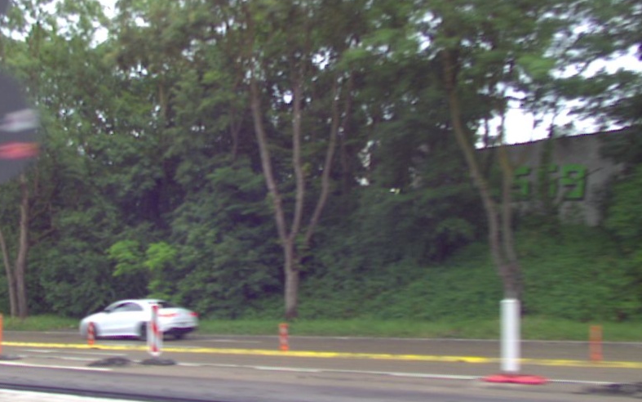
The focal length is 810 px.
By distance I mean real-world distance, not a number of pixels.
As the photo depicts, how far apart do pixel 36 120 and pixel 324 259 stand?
28.3 m

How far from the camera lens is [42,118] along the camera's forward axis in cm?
385

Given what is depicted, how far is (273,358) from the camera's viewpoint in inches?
774

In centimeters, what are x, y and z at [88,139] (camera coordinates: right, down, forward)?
(-1172, -309, 4037)

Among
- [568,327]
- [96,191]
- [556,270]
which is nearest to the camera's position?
[568,327]

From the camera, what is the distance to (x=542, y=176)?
28.8 metres

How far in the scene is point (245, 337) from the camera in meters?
28.1

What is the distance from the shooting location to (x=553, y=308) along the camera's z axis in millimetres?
24098

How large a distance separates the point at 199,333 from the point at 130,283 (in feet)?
30.8

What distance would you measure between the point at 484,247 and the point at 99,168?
55.8ft

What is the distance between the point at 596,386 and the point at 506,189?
17.0 meters

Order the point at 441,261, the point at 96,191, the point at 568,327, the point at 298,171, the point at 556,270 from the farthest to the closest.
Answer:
1. the point at 96,191
2. the point at 298,171
3. the point at 441,261
4. the point at 556,270
5. the point at 568,327

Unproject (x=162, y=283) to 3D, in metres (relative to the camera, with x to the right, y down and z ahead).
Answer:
(-6.44, 3.21, 32.50)

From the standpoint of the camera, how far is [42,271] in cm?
3615

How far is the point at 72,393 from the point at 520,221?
64.6 ft

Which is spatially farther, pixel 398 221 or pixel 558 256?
pixel 398 221

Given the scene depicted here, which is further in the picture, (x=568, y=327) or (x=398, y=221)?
(x=398, y=221)

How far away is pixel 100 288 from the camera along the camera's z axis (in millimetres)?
35206

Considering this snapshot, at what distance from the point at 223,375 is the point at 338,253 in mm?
16947

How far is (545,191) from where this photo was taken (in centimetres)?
3438

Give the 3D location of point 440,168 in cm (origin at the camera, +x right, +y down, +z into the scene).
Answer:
(366, -92, 2687)

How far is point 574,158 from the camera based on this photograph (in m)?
33.7
